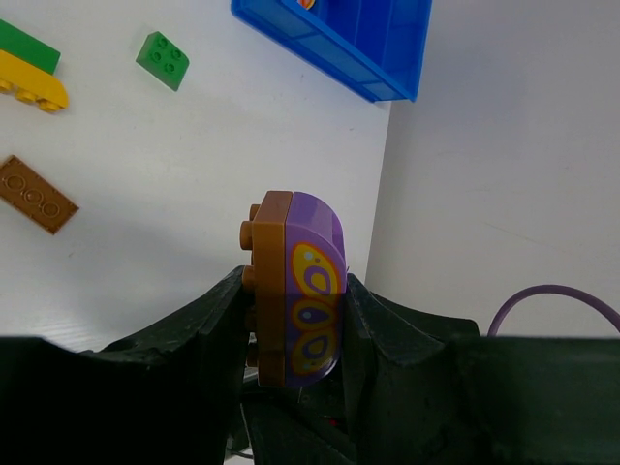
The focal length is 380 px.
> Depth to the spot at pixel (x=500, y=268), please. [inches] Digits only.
25.5
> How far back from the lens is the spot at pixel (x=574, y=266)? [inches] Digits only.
22.8
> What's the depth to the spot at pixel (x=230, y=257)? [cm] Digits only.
49.1
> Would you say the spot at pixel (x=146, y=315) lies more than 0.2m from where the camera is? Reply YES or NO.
YES
